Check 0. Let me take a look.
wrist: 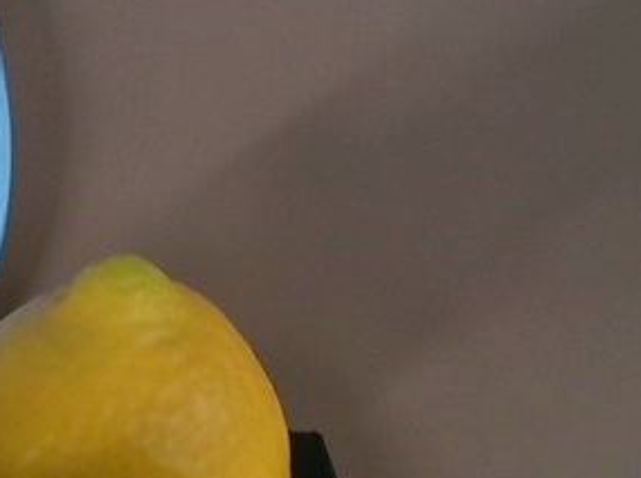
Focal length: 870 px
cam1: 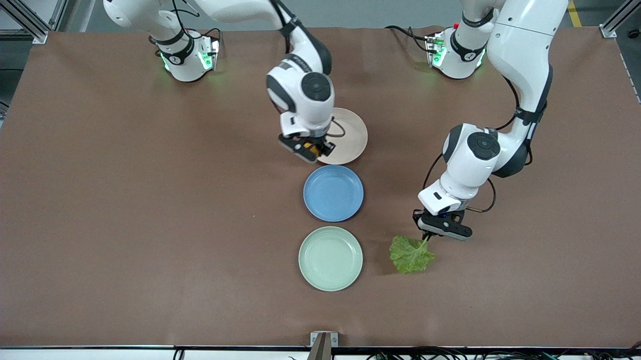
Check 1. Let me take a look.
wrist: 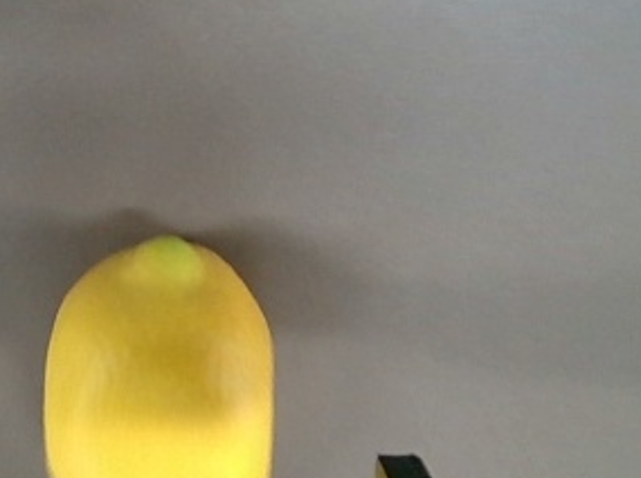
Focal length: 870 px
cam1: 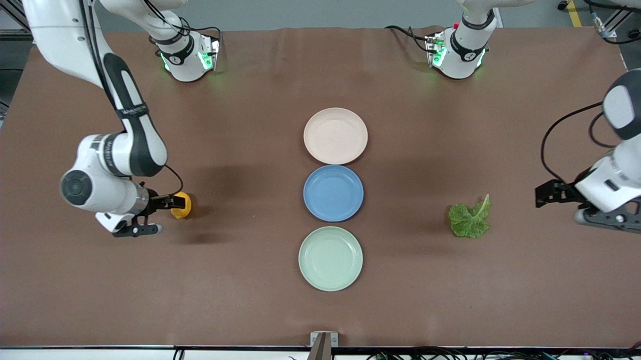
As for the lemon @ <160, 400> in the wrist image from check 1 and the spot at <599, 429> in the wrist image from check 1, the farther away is the spot at <599, 429> in the wrist image from check 1.
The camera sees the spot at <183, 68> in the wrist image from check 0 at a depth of 24.1cm.
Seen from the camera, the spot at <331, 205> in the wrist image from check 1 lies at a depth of 24.8cm.
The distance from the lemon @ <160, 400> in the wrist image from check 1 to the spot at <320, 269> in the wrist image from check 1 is 7.0cm.
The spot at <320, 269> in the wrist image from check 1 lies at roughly 25.5cm from the camera.
